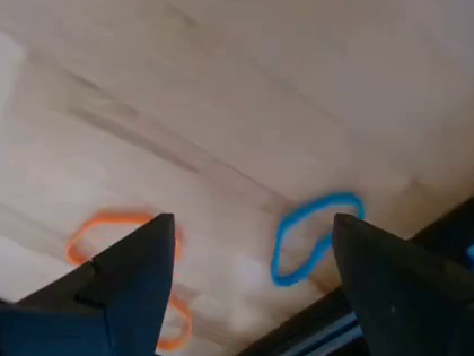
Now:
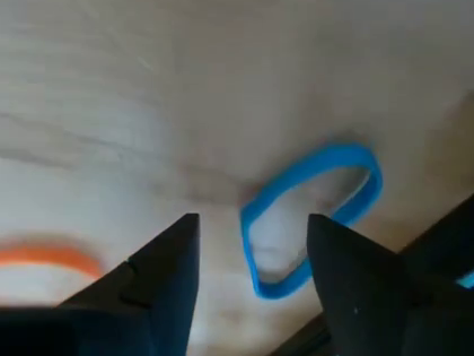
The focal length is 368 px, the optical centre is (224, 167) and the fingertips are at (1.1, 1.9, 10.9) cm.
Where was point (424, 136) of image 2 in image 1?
[389, 197]
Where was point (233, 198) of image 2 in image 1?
[277, 211]
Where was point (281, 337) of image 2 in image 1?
[277, 321]
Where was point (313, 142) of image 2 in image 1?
[331, 190]
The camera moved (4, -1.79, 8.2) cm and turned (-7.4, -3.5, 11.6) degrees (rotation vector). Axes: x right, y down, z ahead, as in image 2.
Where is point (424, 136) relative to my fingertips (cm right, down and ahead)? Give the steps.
Same point in image 1: (389, 197)
Lens distortion: small
With the camera's turn undone = (389, 197) rotated by (7.4, 3.5, -11.6) degrees = (415, 113)
Parallax in y = 113 − 136 = -23 px
Pixels from centre = 113 − 167 = -54 px
Depth = (focal length × move down − pixels from centre × move ahead) / parallax = (368 × (-1.79) − (-54) × 8.2) / (-23) = (-658.72 − (-442.8)) / (-23) = -215.92 / (-23) = 9.4 cm
Right of the camera = (x − centre x) × depth / focal length = (424 − 224) × 9.4 / 368 = 5.1 cm
Down from the camera = (y − centre y) × depth / focal length = (136 − 167) × 9.4 / 368 = -0.8 cm
Offset = (right, down, depth) − fingertips = (5.1, -0.8, 9.4) − (1.1, 1.9, 10.9) = (4.0, -2.7, -1.5) cm
If I closed now, would that point be between the fingertips? no
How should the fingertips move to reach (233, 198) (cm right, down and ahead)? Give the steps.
Same point in image 1: (277, 211)
Lens distortion: small
With the camera's turn undone = (277, 211) rotated by (7.4, 3.5, -11.6) degrees = (303, 150)
Parallax in x = 303 − 233 = 70 px
Pixels from centre = 303 − 224 = 79 px
Depth = (focal length × move right − pixels from centre × move ahead) / parallax = (368 × 4 − 79 × 8.2) / 70 = (1472 − 647.8) / 70 = 824.2 / 70 = 11.8 cm
Right of the camera = (x − centre x) × depth / focal length = (233 − 224) × 11.8 / 368 = 0.3 cm
Down from the camera = (y − centre y) × depth / focal length = (198 − 167) × 11.8 / 368 = 1.0 cm
Offset = (right, down, depth) − fingertips = (0.3, 1.0, 11.8) − (1.1, 1.9, 10.9) = (-0.8, -0.9, 0.9) cm
If I closed now, would that point be between the fingertips? maybe
